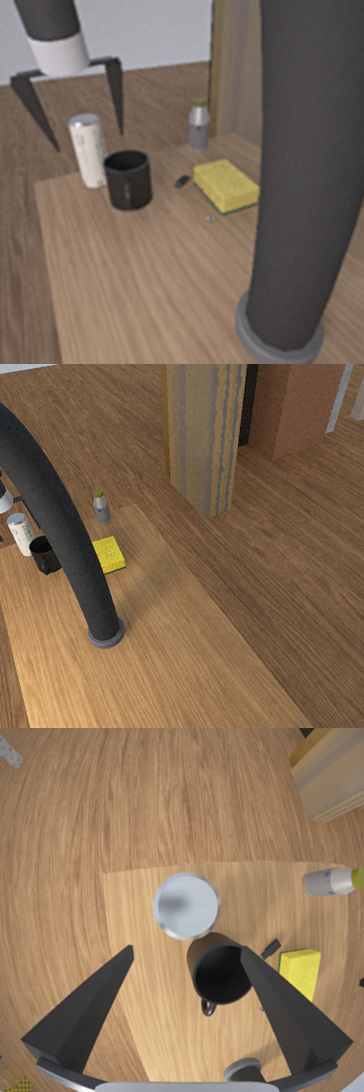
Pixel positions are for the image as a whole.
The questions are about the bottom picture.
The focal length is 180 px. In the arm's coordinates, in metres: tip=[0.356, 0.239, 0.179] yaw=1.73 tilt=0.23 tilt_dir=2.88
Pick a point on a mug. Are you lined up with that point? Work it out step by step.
Mug: at (217, 971)
Going straight down, the gripper lands at: (180, 934)
Offset right in the picture ≈ 0.056 m
Offset up in the picture ≈ -0.061 m
Picture right, in the arm's axes = (cos(yaw), sin(yaw)) = (cos(1.73), sin(1.73)) = (-0.159, 0.987)
Picture up, in the arm's axes = (-sin(yaw), cos(yaw)) = (-0.987, -0.159)
Move = offset right * picture right + offset up * picture up = 0.056 * (-0.159, 0.987) + (-0.061) * (-0.987, -0.159) = (0.051, 0.065) m
Goal = tip + move = (0.356, 0.239) + (0.051, 0.065) = (0.407, 0.304) m
Length of the move = sqrt(0.051^2 + 0.065^2) = 0.083 m
Lined up (within 0.02 m)? 0.083 >= 0.02, so no
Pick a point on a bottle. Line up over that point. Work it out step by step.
Bottle: at (334, 881)
Going straight down, the gripper lands at: (180, 934)
Offset right in the picture ≈ 0.221 m
Offset up in the picture ≈ 0.082 m
Picture right, in the arm's axes = (cos(yaw), sin(yaw)) = (cos(1.73), sin(1.73)) = (-0.159, 0.987)
Picture up, in the arm's axes = (-sin(yaw), cos(yaw)) = (-0.987, -0.159)
Move = offset right * picture right + offset up * picture up = 0.221 * (-0.159, 0.987) + 0.082 * (-0.987, -0.159) = (-0.116, 0.205) m
Goal = tip + move = (0.356, 0.239) + (-0.116, 0.205) = (0.240, 0.444) m
Length of the move = sqrt((-0.116)^2 + 0.205^2) = 0.236 m
Lined up to begin with (within 0.02 m)? 0.236 >= 0.02, so no
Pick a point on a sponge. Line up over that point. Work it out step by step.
Sponge: at (300, 969)
Going straight down, the gripper lands at: (180, 934)
Offset right in the picture ≈ 0.197 m
Offset up in the picture ≈ -0.062 m
Picture right, in the arm's axes = (cos(yaw), sin(yaw)) = (cos(1.73), sin(1.73)) = (-0.159, 0.987)
Picture up, in the arm's axes = (-sin(yaw), cos(yaw)) = (-0.987, -0.159)
Move = offset right * picture right + offset up * picture up = 0.197 * (-0.159, 0.987) + (-0.062) * (-0.987, -0.159) = (0.030, 0.204) m
Goal = tip + move = (0.356, 0.239) + (0.030, 0.204) = (0.386, 0.443) m
Length of the move = sqrt(0.030^2 + 0.204^2) = 0.206 m
Lined up to begin with (within 0.02 m)? 0.206 >= 0.02, so no
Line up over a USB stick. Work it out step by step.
USB stick: at (271, 948)
Going straight down, the gripper lands at: (180, 934)
Offset right in the picture ≈ 0.149 m
Offset up in the picture ≈ -0.028 m
Picture right, in the arm's axes = (cos(yaw), sin(yaw)) = (cos(1.73), sin(1.73)) = (-0.159, 0.987)
Picture up, in the arm's axes = (-sin(yaw), cos(yaw)) = (-0.987, -0.159)
Move = offset right * picture right + offset up * picture up = 0.149 * (-0.159, 0.987) + (-0.028) * (-0.987, -0.159) = (0.004, 0.152) m
Goal = tip + move = (0.356, 0.239) + (0.004, 0.152) = (0.360, 0.391) m
Length of the move = sqrt(0.004^2 + 0.152^2) = 0.152 m
Lined up to begin with (within 0.02 m)? 0.152 >= 0.02, so no
